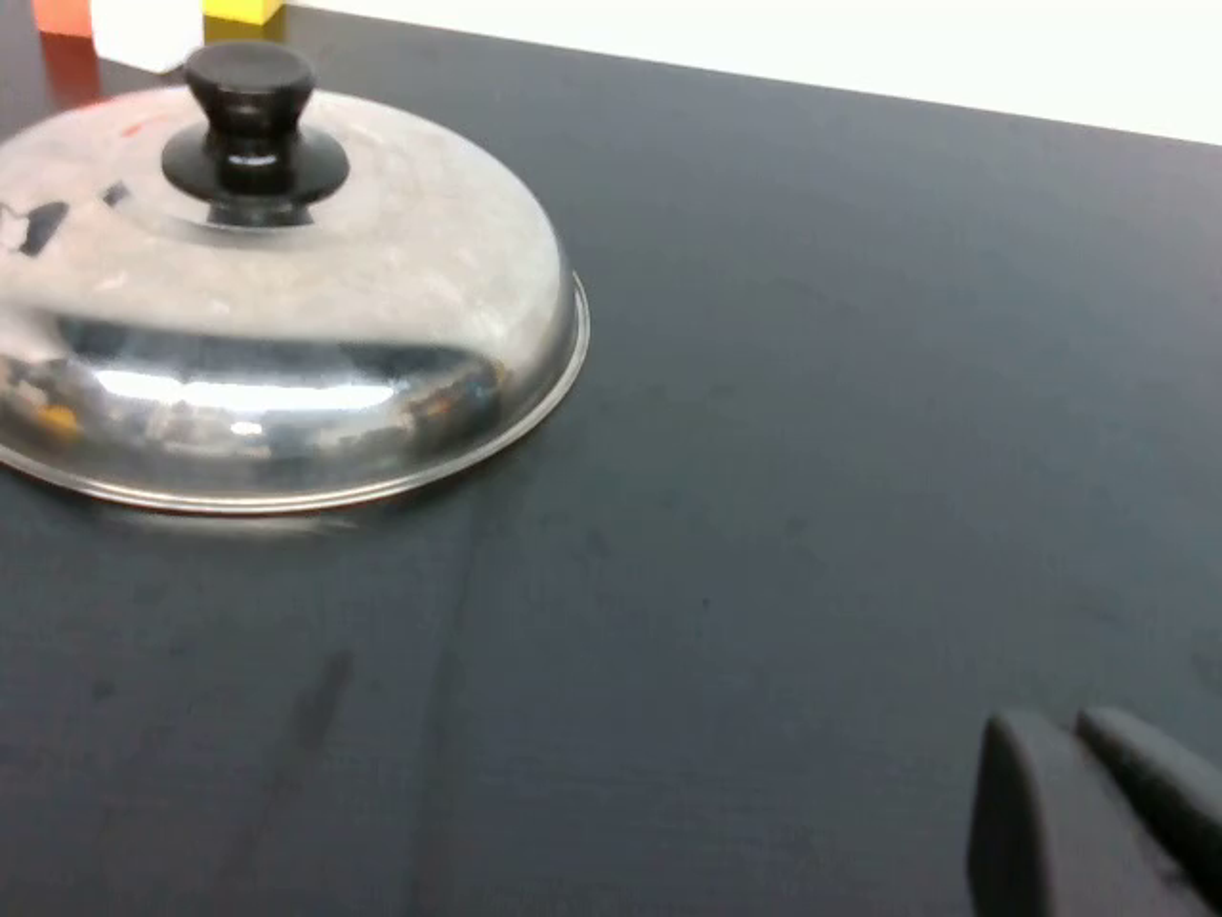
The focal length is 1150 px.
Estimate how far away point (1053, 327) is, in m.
0.48
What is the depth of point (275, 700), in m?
0.29
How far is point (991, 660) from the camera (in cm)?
33.8
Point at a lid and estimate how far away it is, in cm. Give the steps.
Position in the image: (264, 316)
Opposite edges: (294, 54), (294, 509)
Span in the image = 509 - 54 = 455 px
Physical span ≈ 14.6 cm
Distance = focal length · physical span / span in the image = 1150 · 14.6 / 455 = 36.9 cm
